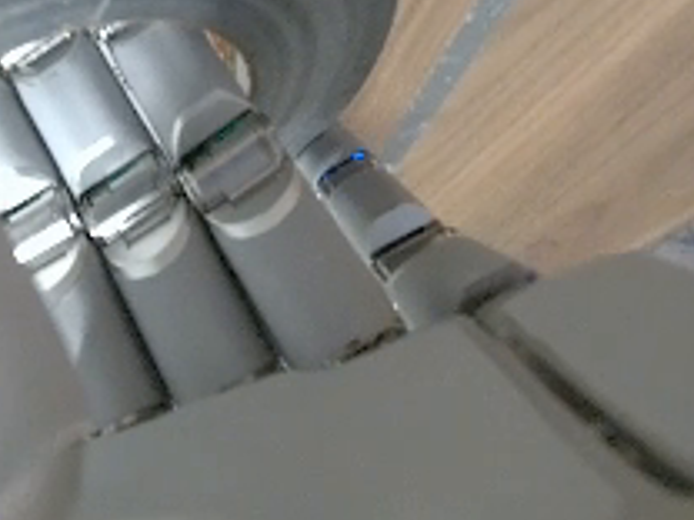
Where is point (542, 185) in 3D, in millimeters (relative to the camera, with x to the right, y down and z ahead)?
(122, -48, 550)

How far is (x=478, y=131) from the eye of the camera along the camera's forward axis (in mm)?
479

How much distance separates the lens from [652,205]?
59.3 cm

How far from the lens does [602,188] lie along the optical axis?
56.2 cm

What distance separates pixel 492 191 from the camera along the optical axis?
1.813ft

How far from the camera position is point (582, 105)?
0.46 meters

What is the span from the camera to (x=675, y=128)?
0.50 meters

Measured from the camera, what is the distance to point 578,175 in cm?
54.5

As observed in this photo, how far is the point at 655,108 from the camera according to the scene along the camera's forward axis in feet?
1.56

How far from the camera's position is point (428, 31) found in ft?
1.26
